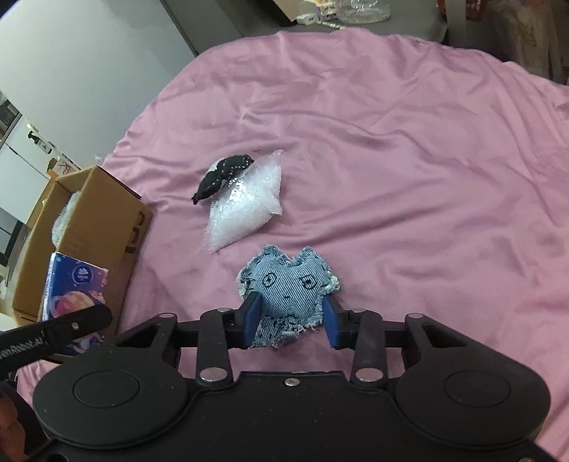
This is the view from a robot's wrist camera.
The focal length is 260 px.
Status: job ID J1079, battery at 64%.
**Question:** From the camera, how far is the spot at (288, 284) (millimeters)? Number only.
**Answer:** 142

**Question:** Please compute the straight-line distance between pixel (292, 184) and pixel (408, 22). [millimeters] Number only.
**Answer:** 475

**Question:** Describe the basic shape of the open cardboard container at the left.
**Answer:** Rectangular box

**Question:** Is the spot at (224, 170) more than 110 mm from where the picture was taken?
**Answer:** Yes

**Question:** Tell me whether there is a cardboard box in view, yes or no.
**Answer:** Yes, there is.

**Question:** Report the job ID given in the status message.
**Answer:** The job ID is J1079.

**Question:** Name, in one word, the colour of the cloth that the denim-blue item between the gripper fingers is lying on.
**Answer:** Pink

